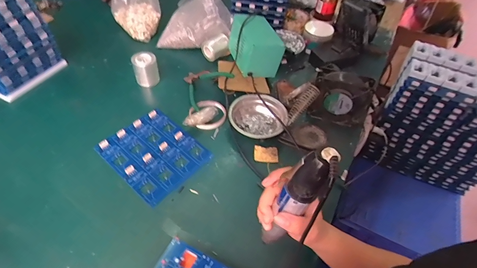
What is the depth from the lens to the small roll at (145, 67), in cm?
74.3
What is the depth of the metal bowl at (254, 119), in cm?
64.8
